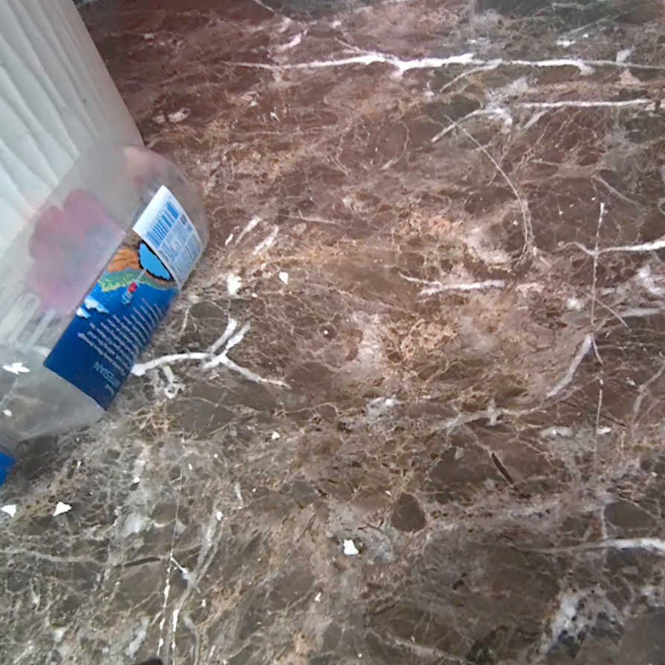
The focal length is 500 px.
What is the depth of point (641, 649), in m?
0.202
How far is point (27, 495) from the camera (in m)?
0.256
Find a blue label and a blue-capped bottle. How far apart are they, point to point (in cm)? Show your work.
Blue label: pixel (116, 322), depth ≈ 24.9 cm
Blue-capped bottle: pixel (47, 338), depth ≈ 22.3 cm
Gap in the image plane ≈ 1.9 cm
Depth gap = 24.9 − 22.3 = 2.6 cm
Distance = √(gap in the image plane² + depth gap²) = √(1.9² + 2.6²) = 3.2 cm
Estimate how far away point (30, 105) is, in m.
0.246
